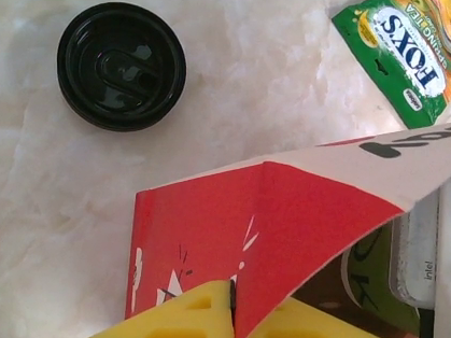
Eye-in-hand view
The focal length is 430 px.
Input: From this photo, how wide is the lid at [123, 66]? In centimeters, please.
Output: 8.9 centimeters
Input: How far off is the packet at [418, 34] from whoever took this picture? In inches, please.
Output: 15.8 inches
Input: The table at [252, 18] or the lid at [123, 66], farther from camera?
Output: the table
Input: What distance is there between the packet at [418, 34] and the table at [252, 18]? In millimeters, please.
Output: 160 millimeters
